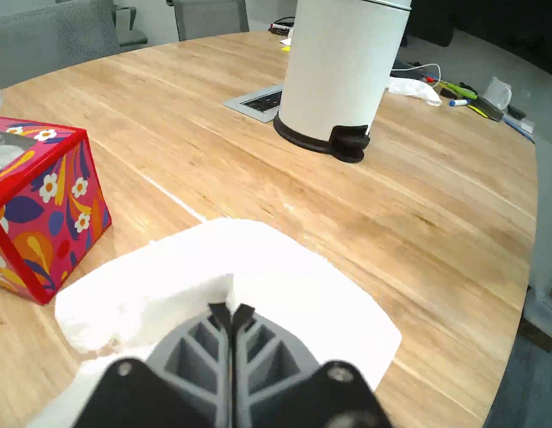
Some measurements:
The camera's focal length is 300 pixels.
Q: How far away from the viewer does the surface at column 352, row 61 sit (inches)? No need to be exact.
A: 17 inches
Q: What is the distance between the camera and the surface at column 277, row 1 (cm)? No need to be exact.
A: 140 centimetres
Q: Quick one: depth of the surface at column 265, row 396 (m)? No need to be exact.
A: 0.07 metres
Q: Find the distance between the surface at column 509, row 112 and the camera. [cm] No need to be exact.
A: 101 centimetres
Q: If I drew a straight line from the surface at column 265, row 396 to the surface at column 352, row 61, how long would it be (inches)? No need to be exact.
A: 18 inches
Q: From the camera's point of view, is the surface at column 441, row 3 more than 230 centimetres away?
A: no
